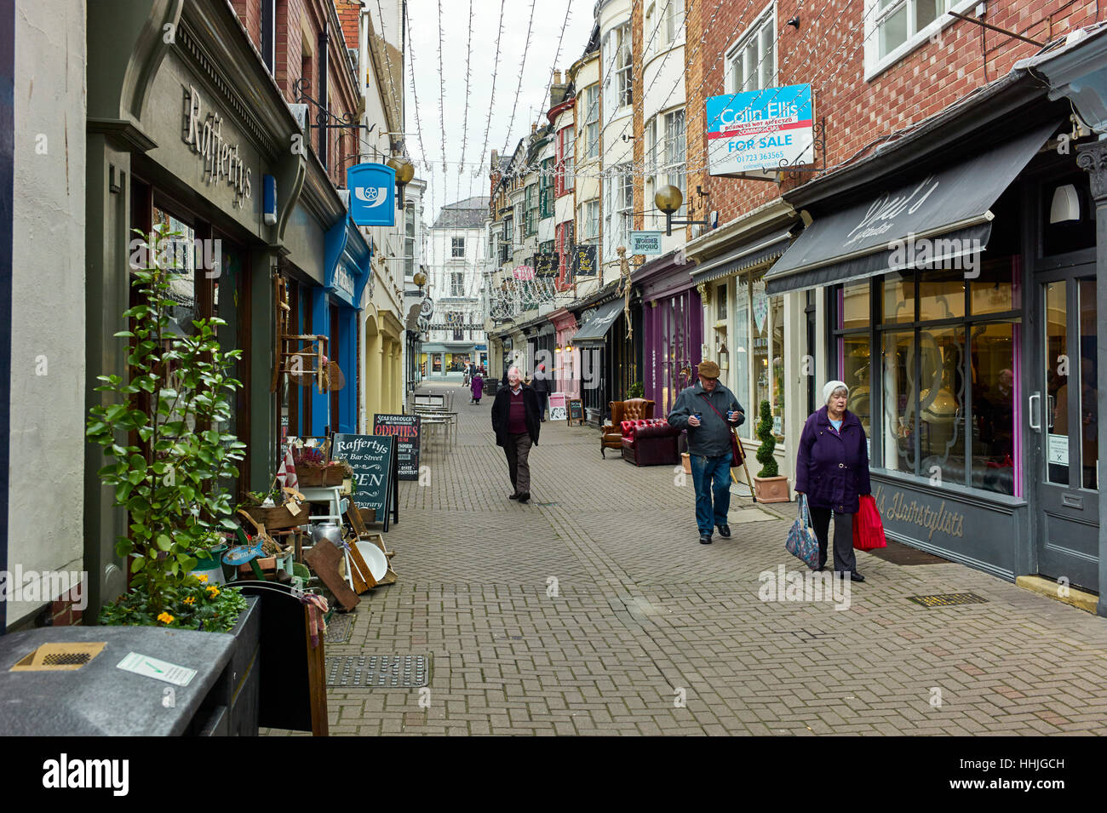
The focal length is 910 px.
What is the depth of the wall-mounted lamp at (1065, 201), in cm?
712.9
